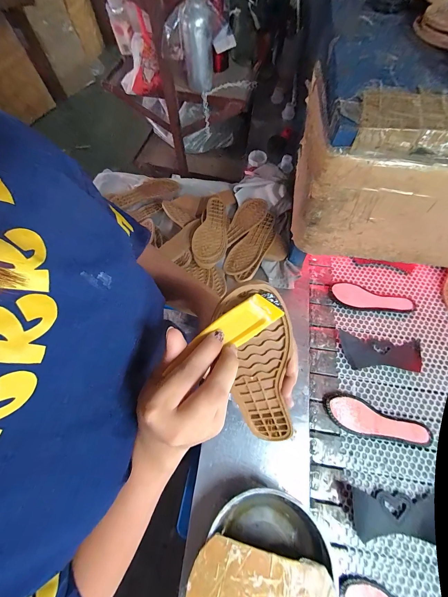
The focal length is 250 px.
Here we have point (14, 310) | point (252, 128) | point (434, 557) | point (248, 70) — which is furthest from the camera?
point (252, 128)

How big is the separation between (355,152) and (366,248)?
0.245 metres

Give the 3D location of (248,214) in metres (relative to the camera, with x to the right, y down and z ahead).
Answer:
(0.074, -0.260, 0.778)

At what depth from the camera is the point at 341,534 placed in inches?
20.04

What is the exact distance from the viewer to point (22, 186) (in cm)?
18.8

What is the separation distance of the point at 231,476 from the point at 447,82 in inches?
32.69

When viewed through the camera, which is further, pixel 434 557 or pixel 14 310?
pixel 434 557

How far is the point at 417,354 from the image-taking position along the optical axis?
645 mm

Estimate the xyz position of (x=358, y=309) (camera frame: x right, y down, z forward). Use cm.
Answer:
(37.8, 3.0, 70.5)

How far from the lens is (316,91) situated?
519 mm

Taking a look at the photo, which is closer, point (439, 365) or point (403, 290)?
point (439, 365)

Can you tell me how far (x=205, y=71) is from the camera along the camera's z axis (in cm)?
78.8

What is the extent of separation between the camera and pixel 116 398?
213 millimetres

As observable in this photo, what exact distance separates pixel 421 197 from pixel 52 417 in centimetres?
61.1

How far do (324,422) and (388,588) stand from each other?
287 mm

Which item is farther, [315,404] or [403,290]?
[403,290]

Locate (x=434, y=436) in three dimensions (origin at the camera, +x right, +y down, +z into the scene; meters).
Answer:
(0.478, 0.315, 0.571)

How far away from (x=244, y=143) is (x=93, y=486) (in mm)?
1259

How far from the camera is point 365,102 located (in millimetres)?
405

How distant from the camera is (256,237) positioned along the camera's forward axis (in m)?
0.757

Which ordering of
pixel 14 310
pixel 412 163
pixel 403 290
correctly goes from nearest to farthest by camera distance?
pixel 14 310
pixel 412 163
pixel 403 290

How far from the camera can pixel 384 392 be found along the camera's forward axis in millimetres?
615

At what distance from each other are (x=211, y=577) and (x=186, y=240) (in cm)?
70.0
